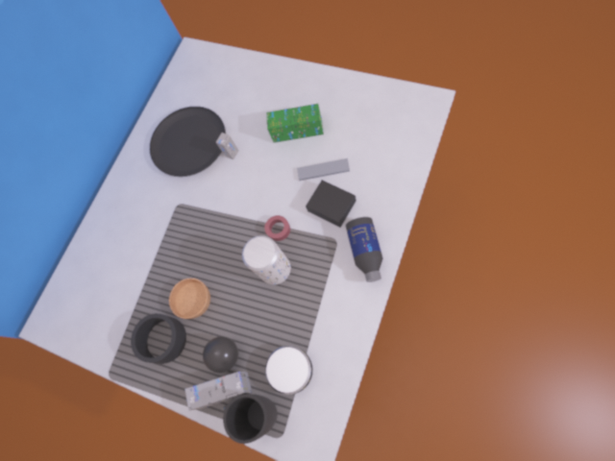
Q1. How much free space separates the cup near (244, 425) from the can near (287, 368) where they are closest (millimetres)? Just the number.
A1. 18

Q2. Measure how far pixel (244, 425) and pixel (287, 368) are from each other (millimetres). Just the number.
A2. 125

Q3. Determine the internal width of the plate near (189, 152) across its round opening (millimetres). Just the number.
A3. 187

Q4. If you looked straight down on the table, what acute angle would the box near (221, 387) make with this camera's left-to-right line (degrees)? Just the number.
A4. 16

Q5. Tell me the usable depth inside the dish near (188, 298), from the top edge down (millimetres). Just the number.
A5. 20

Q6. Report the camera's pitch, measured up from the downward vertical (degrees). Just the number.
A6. 22

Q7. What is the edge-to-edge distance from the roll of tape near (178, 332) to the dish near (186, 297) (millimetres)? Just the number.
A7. 8

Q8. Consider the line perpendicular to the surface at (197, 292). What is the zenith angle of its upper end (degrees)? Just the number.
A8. 0

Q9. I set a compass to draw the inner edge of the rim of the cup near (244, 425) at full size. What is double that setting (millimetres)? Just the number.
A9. 65

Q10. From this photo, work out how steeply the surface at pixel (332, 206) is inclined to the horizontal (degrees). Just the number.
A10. 0

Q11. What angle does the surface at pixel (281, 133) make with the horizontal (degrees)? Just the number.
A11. 90

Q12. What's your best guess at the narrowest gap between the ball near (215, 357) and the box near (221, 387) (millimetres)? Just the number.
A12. 9

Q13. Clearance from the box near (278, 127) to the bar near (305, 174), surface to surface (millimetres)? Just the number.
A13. 75

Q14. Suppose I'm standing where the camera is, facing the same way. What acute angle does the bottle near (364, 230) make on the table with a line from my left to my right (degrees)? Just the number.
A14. 79

